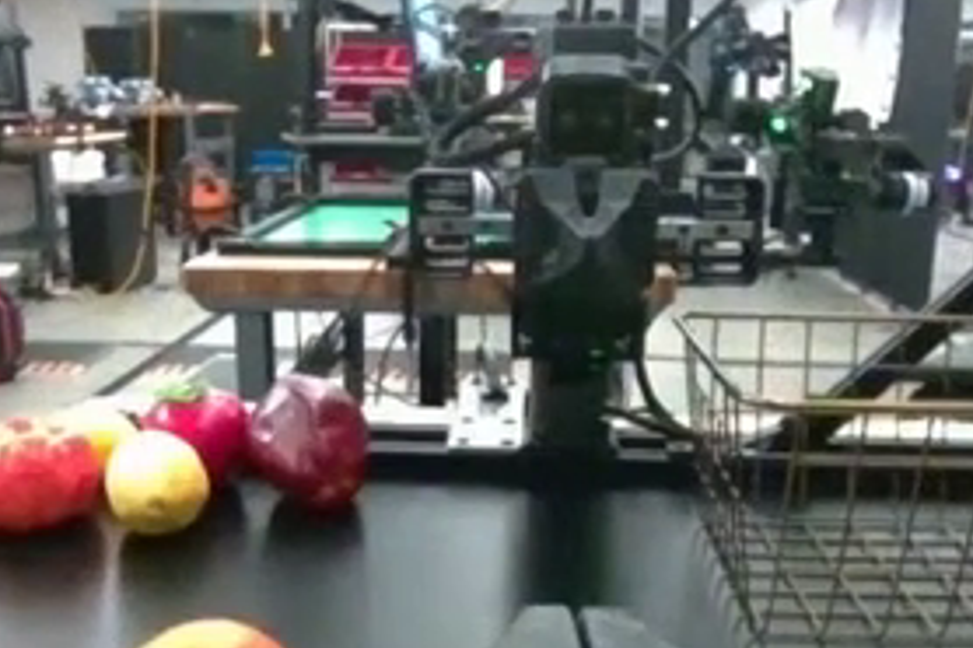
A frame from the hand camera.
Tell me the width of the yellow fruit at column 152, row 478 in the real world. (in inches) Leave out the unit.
2.2
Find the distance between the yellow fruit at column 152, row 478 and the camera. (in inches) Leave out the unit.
25.4
